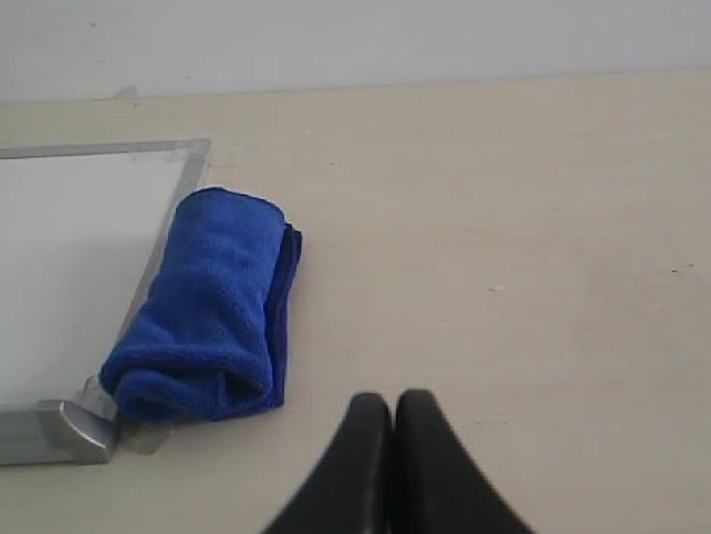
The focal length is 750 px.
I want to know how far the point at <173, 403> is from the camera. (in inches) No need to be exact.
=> about 14 inches
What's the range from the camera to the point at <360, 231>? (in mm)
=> about 474 millimeters
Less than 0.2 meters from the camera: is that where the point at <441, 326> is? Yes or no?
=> no
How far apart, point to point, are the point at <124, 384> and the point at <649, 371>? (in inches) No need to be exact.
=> about 10 inches
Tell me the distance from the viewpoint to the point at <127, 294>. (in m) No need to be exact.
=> about 0.44 meters
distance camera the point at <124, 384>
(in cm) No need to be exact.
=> about 34 centimeters
